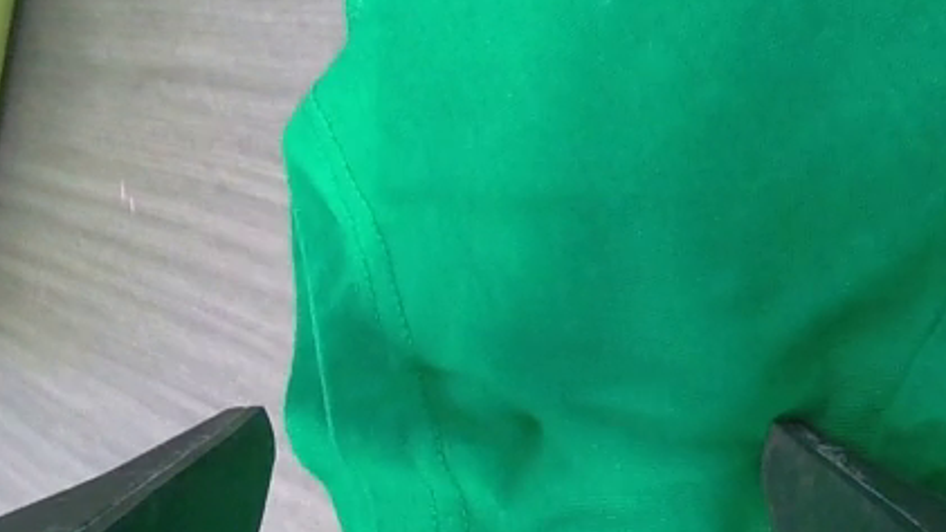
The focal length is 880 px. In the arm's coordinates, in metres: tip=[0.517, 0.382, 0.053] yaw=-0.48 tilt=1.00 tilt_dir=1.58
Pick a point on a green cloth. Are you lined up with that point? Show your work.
Green cloth: at (733, 113)
Spot straight below the gripper: (560, 432)
Offset right in the image ≈ 0.034 m
Offset up in the image ≈ 0.054 m
Image right, in the arm's axes = (cos(yaw), sin(yaw)) = (cos(-0.48), sin(-0.48)) = (0.887, -0.462)
Image up, in the arm's axes = (-sin(yaw), cos(yaw)) = (0.462, 0.887)
Move = offset right × image right + offset up × image up = 0.034 × (0.887, -0.462) + 0.054 × (0.462, 0.887) = (0.055, 0.032) m
New position = tip + move = (0.517, 0.382) + (0.055, 0.032) = (0.572, 0.414) m
Distance to move = √(0.055² + 0.032²) = 0.064 m
Lined up (within 0.02 m)? 0.064 ≥ 0.02, so no
